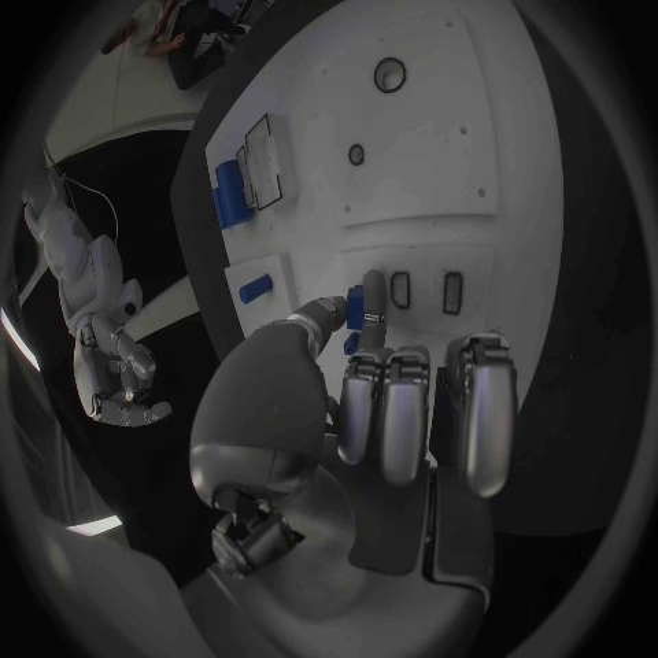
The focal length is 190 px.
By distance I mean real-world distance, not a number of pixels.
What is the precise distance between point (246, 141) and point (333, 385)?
247mm

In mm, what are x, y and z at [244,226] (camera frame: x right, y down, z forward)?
(-116, -110, 219)

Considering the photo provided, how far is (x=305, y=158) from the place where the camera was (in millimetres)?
135

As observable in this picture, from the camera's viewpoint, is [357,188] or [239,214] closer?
[357,188]

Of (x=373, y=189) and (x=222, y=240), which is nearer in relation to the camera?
(x=373, y=189)

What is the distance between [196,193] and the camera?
0.28 m

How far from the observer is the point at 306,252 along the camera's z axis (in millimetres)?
179

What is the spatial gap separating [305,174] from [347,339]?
0.13 meters

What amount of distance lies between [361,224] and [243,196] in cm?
14.2

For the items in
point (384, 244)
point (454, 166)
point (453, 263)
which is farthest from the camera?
point (384, 244)

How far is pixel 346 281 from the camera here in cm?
15.5

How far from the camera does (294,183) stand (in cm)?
14.8

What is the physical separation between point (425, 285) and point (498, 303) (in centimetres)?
5.3

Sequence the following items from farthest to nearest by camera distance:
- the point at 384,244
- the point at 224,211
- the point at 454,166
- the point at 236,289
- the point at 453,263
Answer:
the point at 236,289 > the point at 224,211 > the point at 384,244 > the point at 453,263 > the point at 454,166

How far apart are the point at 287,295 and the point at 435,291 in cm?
14.8

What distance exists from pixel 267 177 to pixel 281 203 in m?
0.04

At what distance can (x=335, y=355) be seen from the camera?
21.6cm

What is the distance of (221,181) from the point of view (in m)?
0.16

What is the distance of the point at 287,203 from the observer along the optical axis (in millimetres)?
166

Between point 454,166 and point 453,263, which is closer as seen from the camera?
point 454,166

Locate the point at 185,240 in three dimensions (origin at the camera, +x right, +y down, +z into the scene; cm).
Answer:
(-40.3, -19.7, 40.0)

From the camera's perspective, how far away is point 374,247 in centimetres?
13.2

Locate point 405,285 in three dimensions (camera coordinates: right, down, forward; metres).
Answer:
(0.052, -0.025, 0.127)
